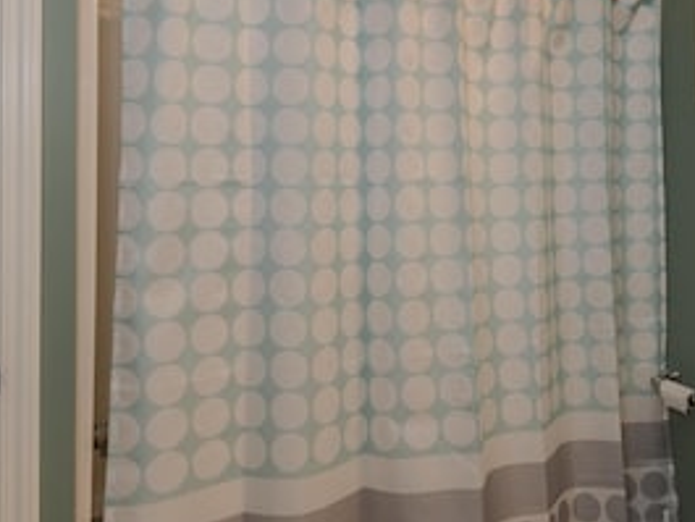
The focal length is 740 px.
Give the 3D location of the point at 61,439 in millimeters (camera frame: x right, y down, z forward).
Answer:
(-475, 299, 1502)

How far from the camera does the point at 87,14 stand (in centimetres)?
145

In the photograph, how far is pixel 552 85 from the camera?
6.33ft

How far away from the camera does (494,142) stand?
1849 mm

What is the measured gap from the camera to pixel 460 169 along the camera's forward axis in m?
1.78

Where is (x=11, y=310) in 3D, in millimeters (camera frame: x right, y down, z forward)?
(-541, 70, 1429)

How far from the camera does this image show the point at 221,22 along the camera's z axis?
158cm

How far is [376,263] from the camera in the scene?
179cm

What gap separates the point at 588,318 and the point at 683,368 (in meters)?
0.34

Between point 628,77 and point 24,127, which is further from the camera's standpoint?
point 628,77

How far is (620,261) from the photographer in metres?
2.06

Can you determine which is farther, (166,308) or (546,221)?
(546,221)

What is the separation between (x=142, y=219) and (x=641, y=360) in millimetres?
1393

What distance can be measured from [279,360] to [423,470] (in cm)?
44

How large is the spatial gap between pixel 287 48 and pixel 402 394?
839 millimetres

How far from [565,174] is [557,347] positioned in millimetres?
481

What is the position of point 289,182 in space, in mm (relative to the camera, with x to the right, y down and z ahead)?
(-113, -179, 1677)

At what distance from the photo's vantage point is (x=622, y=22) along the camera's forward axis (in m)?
1.96

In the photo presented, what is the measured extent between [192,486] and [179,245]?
0.49 meters

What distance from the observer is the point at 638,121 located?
200 centimetres

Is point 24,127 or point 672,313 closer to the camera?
point 24,127
